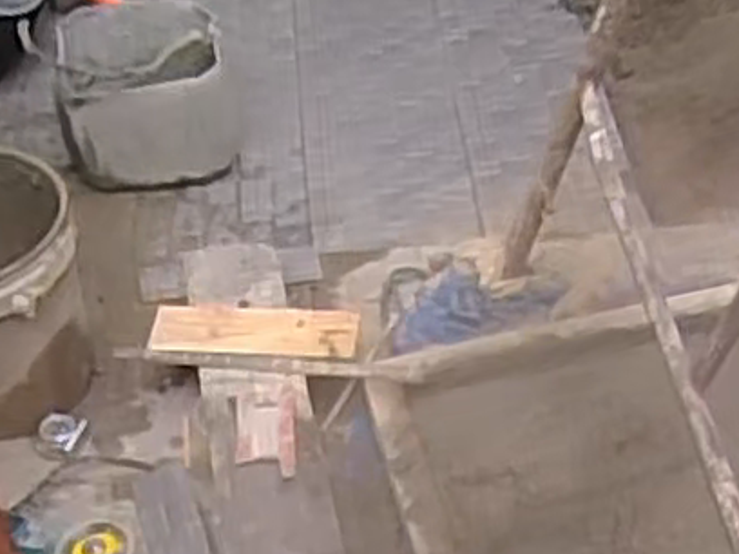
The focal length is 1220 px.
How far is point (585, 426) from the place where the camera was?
1.723 metres

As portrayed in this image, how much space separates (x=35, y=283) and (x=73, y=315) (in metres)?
0.149

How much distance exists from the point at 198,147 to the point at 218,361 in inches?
25.33

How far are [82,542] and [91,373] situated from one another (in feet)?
1.169

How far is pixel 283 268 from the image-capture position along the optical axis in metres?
2.017

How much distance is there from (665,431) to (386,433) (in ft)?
1.316

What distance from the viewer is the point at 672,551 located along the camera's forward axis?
5.122ft

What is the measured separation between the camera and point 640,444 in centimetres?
169.7

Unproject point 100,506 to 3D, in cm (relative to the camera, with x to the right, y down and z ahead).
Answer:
(-37.5, 32.6, 172.6)

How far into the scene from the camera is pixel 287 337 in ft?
5.960

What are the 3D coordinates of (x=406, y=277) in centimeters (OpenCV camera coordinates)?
(6.7, 0.5, 206.6)

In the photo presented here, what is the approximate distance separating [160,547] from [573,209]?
3.254ft

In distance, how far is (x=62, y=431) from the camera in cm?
179.6

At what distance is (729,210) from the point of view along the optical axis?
7.054 ft

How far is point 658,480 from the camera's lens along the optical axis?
1.660m

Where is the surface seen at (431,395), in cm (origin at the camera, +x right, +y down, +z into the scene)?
(9.4, 17.5, 176.1)

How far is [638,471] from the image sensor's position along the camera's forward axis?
5.484ft
